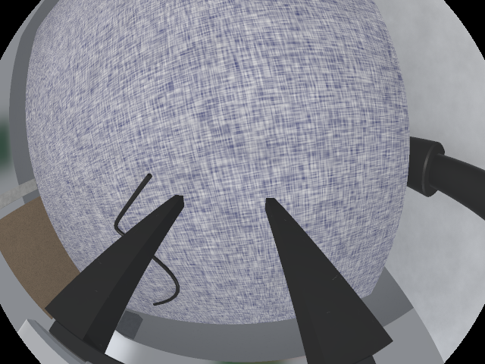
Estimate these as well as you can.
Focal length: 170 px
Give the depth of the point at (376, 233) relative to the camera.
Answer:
19.1 centimetres
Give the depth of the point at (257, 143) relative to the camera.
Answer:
16.2 centimetres
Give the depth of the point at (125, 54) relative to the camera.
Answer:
13.0 centimetres
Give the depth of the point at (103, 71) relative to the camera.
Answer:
13.5 centimetres
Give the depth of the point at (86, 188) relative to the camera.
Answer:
18.9 centimetres
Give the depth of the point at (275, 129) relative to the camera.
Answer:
15.6 centimetres
